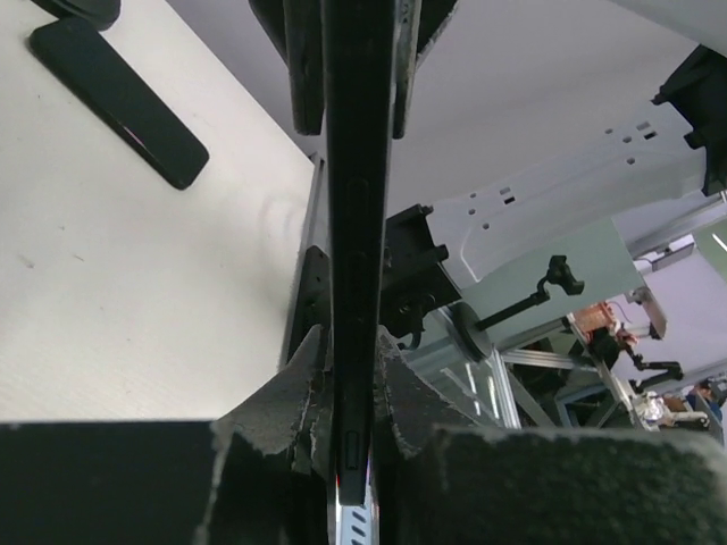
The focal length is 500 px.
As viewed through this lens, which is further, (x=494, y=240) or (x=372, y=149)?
(x=494, y=240)

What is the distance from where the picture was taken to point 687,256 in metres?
3.061

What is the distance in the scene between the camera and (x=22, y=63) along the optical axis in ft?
1.076

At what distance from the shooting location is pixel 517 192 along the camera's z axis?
0.381m

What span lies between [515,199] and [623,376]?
2902mm

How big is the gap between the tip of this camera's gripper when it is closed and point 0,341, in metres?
0.193

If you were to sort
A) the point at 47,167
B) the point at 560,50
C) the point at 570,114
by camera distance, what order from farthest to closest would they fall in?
the point at 570,114 → the point at 560,50 → the point at 47,167

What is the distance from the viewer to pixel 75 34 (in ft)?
1.230

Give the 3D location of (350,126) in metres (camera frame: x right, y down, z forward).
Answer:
(-0.002, -0.019, 0.064)

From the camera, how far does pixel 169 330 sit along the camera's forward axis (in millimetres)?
325

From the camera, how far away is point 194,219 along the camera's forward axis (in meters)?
0.402

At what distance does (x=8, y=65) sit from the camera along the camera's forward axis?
318mm

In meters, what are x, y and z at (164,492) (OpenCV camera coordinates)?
(-0.013, 0.014, 0.032)

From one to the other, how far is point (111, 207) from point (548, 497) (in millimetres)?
360

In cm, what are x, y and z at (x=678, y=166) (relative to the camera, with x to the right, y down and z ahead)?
(21.7, -7.3, 34.0)

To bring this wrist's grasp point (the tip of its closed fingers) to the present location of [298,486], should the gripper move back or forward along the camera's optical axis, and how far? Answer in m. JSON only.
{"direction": "back", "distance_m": 0.085}

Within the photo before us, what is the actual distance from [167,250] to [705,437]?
36.7cm

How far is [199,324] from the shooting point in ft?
1.151

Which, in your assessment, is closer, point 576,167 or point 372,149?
point 372,149

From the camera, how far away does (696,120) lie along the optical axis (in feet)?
1.123

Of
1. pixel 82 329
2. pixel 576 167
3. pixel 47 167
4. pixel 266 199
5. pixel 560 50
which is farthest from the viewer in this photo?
pixel 560 50

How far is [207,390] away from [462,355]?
62.5 cm

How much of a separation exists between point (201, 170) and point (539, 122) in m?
0.468

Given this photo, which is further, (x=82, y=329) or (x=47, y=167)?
(x=47, y=167)

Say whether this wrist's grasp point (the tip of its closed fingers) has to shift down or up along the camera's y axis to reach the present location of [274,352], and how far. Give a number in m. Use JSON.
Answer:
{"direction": "down", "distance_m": 0.046}

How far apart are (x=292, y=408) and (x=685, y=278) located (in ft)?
11.725

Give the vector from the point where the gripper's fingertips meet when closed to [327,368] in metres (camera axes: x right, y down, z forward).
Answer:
(-0.005, 0.001, -0.042)
